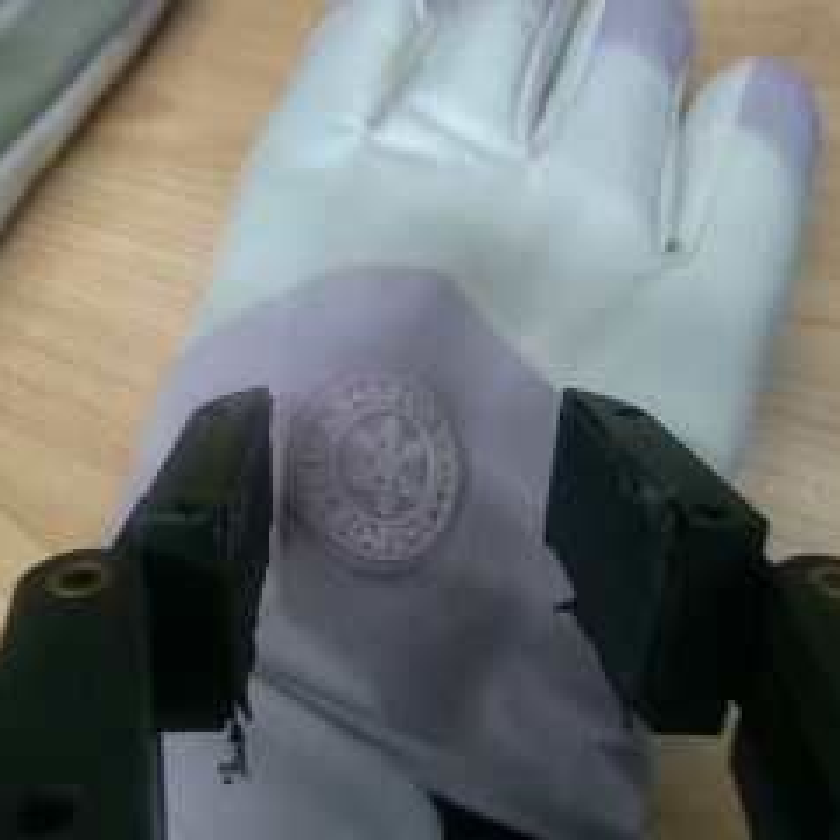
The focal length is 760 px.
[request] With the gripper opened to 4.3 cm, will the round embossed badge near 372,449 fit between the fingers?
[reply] Yes
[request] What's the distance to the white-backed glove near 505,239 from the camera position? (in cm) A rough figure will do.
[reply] 11 cm
